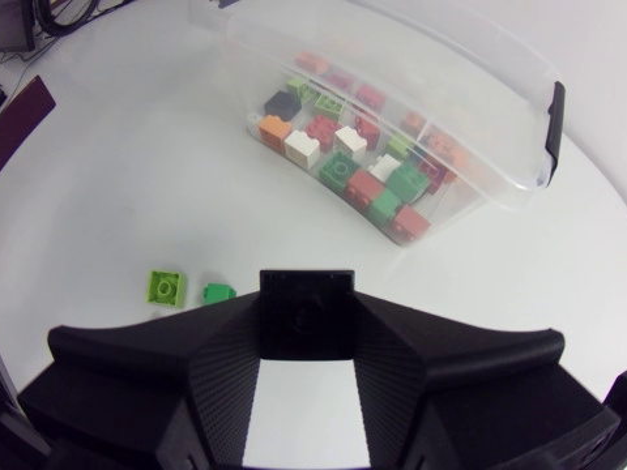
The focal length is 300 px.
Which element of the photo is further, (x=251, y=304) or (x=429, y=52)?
(x=429, y=52)

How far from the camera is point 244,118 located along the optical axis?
30.6 cm

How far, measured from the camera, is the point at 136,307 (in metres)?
0.26

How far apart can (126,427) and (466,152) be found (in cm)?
14.8

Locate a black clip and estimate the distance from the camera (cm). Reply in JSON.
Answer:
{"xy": [554, 111], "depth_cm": 13.4}

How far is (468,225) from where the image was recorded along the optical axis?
0.30m

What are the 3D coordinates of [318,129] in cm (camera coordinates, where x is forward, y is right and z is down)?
(22.3, 0.4, -8.2)

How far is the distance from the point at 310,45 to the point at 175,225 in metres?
0.23

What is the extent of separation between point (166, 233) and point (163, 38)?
408mm

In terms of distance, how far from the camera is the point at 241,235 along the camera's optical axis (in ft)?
0.94

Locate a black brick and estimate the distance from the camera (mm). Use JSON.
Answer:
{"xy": [306, 311], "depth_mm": 94}

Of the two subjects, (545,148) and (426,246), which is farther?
(426,246)

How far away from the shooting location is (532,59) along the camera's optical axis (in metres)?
0.17

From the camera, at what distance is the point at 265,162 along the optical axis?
31.9 cm

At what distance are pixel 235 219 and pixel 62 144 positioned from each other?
13.36 inches

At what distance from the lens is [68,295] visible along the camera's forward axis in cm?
25.0

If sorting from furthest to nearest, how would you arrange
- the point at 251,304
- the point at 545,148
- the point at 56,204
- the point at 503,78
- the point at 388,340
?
the point at 56,204 → the point at 503,78 → the point at 545,148 → the point at 251,304 → the point at 388,340

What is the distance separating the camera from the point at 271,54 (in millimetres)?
153

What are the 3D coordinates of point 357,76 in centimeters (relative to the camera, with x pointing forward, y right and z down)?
(13.2, 2.2, -7.9)
